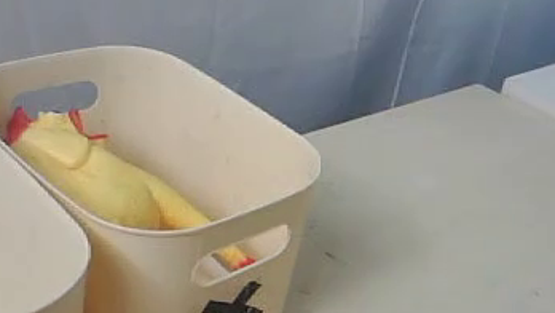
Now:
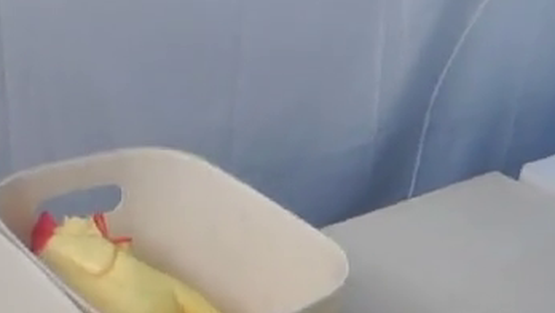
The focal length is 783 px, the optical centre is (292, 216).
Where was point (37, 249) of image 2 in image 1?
[11, 141]
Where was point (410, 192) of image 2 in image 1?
[393, 101]
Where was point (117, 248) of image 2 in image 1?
[92, 143]
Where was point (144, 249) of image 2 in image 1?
[119, 145]
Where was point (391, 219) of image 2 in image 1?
[370, 127]
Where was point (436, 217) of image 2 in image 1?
[414, 127]
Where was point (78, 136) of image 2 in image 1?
[55, 33]
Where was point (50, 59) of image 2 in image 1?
out of view
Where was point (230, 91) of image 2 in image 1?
out of view
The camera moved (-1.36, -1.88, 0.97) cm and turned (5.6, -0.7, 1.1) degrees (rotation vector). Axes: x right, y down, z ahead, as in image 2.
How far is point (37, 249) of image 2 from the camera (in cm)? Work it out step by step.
Match in image 1: (11, 141)
Lens distortion: small
With the camera's turn undone = (11, 141) rotated by (-5.6, 0.7, -1.1) degrees = (22, 223)
Parallax in y = 223 - 249 = -26 px
Pixels from centre = 223 - 216 = 7 px
Depth = (focal length * move down - pixels from centre * move ahead) / parallax = (783 * (-1.88) - 7 * 0.97) / (-26) = (-1472.04 - 6.79) / (-26) = -1478.83 / (-26) = 56.9 cm
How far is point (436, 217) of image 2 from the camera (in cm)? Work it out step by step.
Match in image 1: (414, 127)
Lens distortion: small
With the camera's turn undone = (414, 127) rotated by (-5.6, 0.7, -1.1) degrees = (422, 201)
Parallax in y = 201 - 217 = -16 px
Pixels from centre = 201 - 216 = -15 px
Depth = (focal length * move down - pixels from centre * move ahead) / parallax = (783 * (-1.88) - (-15) * 0.97) / (-16) = (-1472.04 - (-14.55)) / (-16) = -1457.49 / (-16) = 91.1 cm
